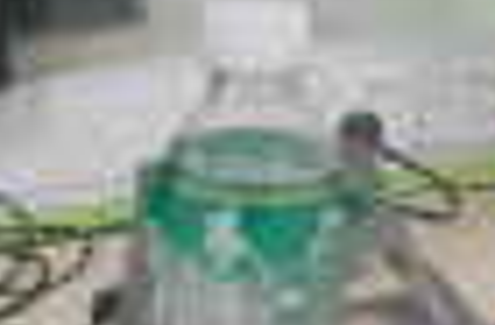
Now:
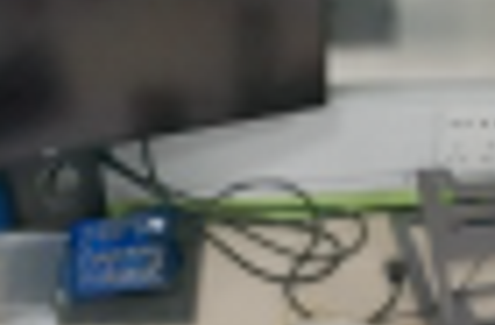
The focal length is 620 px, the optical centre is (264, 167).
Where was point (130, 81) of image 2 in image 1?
out of view
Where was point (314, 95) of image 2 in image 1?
out of view
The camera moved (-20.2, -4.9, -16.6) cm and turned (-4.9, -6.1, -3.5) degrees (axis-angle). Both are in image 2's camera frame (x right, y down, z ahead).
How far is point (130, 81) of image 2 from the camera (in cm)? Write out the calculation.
In image 1: out of view, so can't triangulate
Estimated depth ≈ 54.6 cm
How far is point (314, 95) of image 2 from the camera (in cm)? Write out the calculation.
In image 1: out of view, so can't triangulate
Estimated depth ≈ 61.0 cm
